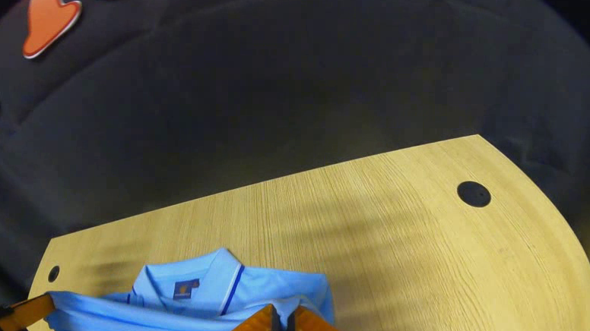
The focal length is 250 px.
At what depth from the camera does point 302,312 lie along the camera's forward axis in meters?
0.113

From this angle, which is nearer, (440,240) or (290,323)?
(290,323)

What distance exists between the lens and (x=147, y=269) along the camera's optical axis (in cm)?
26.5

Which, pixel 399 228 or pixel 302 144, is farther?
pixel 302 144

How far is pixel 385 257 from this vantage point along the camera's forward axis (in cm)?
23.6

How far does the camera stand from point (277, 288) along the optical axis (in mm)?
225

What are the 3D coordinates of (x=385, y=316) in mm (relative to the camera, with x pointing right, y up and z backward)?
(92, -158, -178)

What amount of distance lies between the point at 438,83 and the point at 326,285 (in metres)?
0.329

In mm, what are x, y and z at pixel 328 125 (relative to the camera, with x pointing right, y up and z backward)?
(46, 62, -325)

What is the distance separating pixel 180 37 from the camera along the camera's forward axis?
0.653 feet

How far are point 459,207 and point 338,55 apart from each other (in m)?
0.262

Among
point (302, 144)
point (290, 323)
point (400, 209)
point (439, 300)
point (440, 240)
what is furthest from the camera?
point (302, 144)

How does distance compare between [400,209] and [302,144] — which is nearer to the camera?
[400,209]

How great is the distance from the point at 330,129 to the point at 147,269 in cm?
34.2

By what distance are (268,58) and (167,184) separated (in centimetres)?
26.7

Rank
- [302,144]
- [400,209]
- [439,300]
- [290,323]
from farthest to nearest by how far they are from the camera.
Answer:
[302,144] > [400,209] > [439,300] > [290,323]

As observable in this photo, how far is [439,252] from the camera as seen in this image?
22.3 cm

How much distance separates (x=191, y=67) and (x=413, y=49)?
258 millimetres

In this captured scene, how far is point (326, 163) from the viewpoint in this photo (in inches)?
15.16

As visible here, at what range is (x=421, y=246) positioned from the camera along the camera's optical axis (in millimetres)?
236

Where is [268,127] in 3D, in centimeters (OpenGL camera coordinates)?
(-3.4, 5.6, -31.1)

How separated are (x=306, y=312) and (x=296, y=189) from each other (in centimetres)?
25.5

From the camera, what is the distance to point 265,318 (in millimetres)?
105
